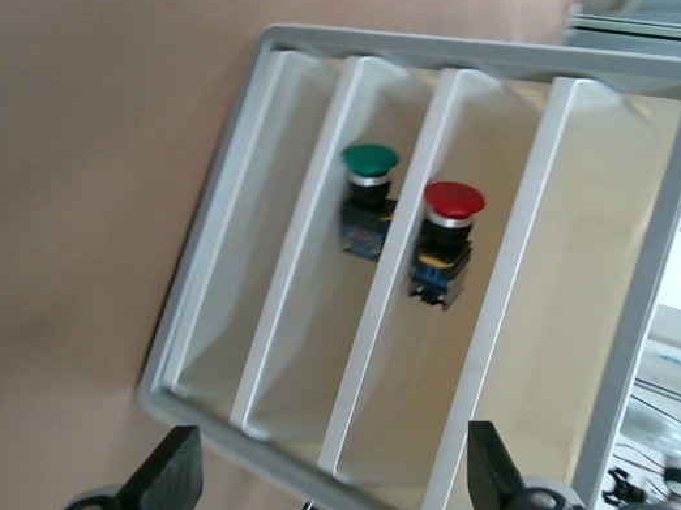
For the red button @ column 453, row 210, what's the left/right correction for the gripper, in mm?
right 62mm
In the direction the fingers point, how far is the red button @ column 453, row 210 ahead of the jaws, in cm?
about 14.8cm
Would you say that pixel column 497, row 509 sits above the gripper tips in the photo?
no
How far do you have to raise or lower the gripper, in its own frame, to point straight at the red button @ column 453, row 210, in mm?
up 72mm
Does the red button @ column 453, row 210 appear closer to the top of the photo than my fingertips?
yes
